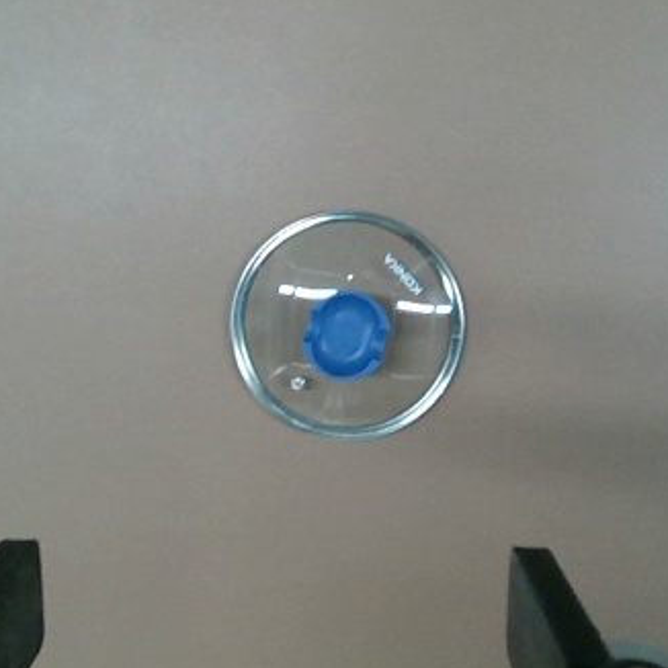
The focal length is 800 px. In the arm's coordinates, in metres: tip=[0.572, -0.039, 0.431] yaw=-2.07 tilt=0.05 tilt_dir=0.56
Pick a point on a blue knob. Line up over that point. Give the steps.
Blue knob: pixel (349, 326)
Where the gripper would land: (335, 350)
Error right in the image ≈ 0.009 m
Error up in the image ≈ 0.016 m
Image right, in the arm's axes = (cos(yaw), sin(yaw)) = (cos(-2.07), sin(-2.07)) = (-0.479, -0.878)
Image up, in the arm's axes = (-sin(yaw), cos(yaw)) = (0.878, -0.479)
Move = error right * image right + error up * image up = 0.009 * (-0.479, -0.878) + 0.016 * (0.878, -0.479) = (0.010, -0.016) m
New position = tip + move = (0.572, -0.039) + (0.010, -0.016) = (0.582, -0.055) m
Length of the move = sqrt(0.010^2 + (-0.016)^2) = 0.019 m
Already lined up (within 0.02 m)? 0.019 < 0.02, so yes
